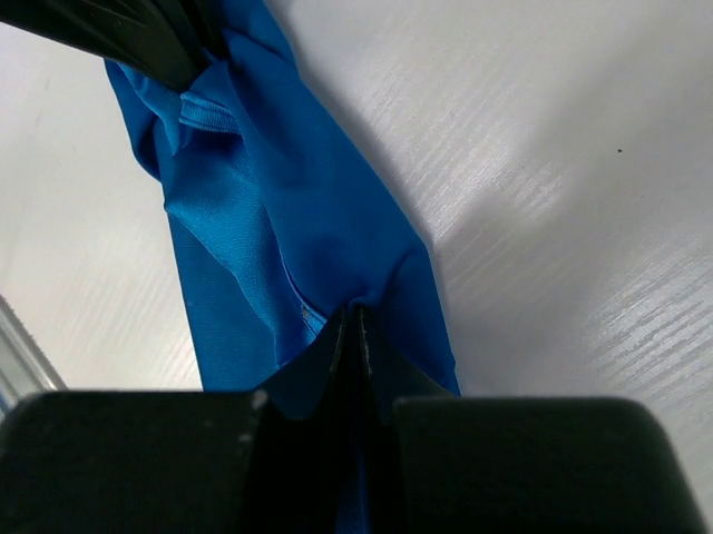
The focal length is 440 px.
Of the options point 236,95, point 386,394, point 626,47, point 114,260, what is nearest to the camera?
point 386,394

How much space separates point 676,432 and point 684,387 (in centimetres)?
1.3

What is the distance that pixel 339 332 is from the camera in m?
0.12

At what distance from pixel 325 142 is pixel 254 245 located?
0.136ft

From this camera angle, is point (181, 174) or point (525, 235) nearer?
point (525, 235)

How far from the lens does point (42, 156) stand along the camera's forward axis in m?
0.23

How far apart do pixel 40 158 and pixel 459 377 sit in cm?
23.6

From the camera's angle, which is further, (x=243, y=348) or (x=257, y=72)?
(x=243, y=348)

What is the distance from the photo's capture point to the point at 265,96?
0.14 meters

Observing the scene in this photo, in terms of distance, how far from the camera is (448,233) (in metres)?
0.14

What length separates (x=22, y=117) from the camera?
0.23m

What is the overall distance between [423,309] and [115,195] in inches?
6.27

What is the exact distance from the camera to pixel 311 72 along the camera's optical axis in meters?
0.15

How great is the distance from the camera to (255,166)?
13.8 centimetres

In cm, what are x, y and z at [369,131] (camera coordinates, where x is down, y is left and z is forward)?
(-4.4, -0.4, 14.4)

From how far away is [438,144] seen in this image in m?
0.13

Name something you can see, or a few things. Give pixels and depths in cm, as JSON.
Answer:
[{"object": "napkin", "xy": [291, 223], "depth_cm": 13.9}]

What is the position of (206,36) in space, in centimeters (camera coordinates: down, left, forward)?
(-7.3, 4.8, 13.7)
